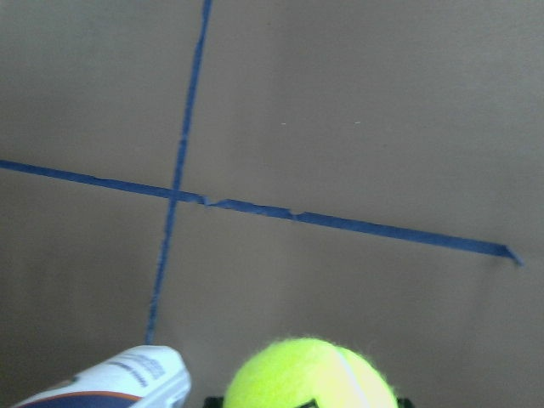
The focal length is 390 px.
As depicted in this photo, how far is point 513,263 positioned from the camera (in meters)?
0.310

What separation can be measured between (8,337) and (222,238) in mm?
291

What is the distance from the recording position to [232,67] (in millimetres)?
398

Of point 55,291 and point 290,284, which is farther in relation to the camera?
point 55,291

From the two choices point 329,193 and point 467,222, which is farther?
point 329,193

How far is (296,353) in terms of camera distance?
13.9 centimetres

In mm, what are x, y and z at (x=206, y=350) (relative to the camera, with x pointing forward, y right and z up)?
(377, -63, -143)

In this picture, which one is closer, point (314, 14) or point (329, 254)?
point (329, 254)

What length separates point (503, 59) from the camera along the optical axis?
0.326m

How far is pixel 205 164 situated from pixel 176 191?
42 mm

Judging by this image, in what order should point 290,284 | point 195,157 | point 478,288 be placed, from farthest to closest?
point 195,157 > point 290,284 > point 478,288

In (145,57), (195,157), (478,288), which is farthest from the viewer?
(145,57)

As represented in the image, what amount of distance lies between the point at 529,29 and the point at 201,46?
301 millimetres

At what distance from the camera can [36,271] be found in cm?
44.7

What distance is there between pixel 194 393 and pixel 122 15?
1.355ft

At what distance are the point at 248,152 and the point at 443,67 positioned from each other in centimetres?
19.0

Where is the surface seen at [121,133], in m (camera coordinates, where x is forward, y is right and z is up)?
(0.430, -0.165, 0.076)

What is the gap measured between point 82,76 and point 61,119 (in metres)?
0.055

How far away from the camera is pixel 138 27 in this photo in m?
0.437

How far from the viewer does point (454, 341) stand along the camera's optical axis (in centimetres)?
31.7

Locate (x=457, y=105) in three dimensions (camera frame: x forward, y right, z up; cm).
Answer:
(33.3, 15.8, 8.2)

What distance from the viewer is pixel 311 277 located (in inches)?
13.97

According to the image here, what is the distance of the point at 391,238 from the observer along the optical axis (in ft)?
1.109
